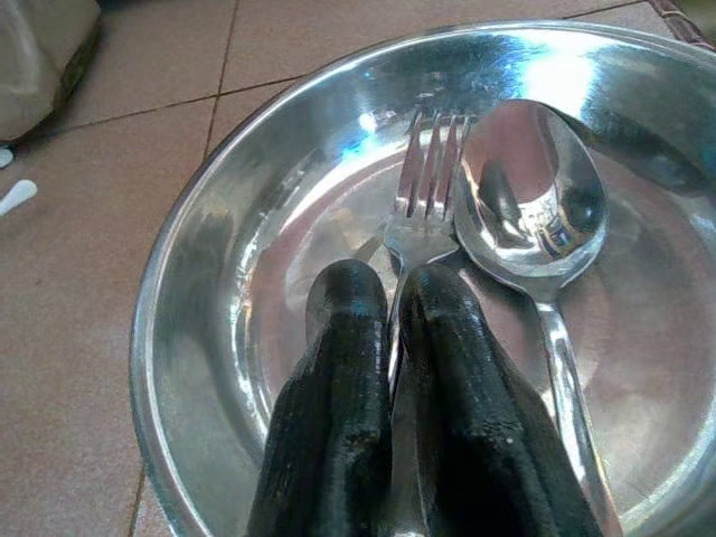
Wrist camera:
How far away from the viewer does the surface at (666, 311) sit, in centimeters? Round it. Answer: roughly 12 centimetres
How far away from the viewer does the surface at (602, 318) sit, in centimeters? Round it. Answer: roughly 12 centimetres
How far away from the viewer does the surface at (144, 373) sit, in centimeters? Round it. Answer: roughly 11 centimetres
